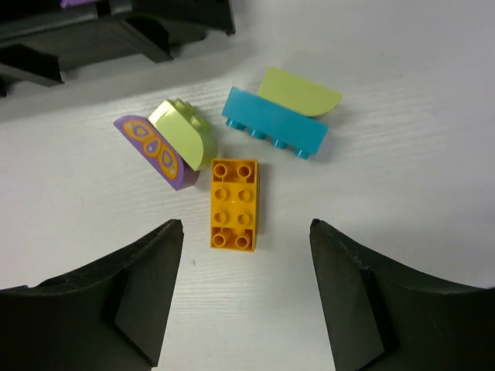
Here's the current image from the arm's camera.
Question: Suppose the frame were flipped horizontally; would the teal lego at <267, 119> then be leftward of the purple brick at <134, 127>?
(A) yes
(B) no
Answer: A

Question: Scanning the image from left to right, is the teal lego at <267, 119> passed before the purple brick at <134, 127>?
(A) yes
(B) no
Answer: B

